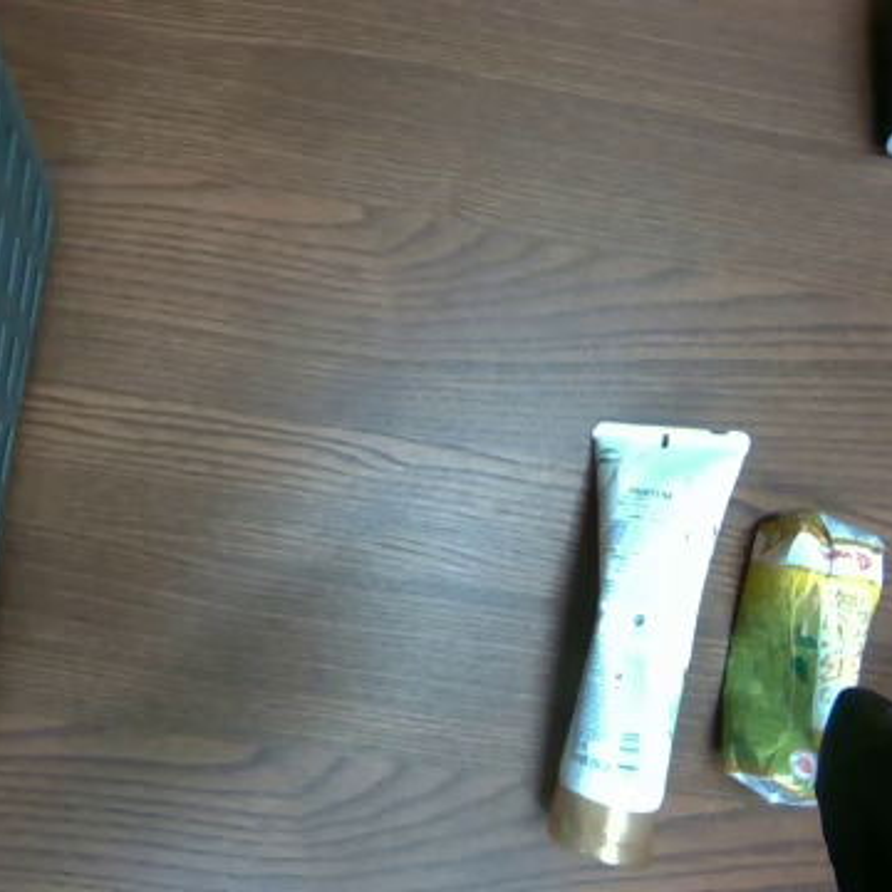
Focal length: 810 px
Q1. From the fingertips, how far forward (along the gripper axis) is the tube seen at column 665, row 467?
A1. About 11in.

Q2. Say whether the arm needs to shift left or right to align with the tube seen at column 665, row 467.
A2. Right.

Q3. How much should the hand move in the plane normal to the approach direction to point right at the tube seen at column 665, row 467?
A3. Right 5in; down 4in.

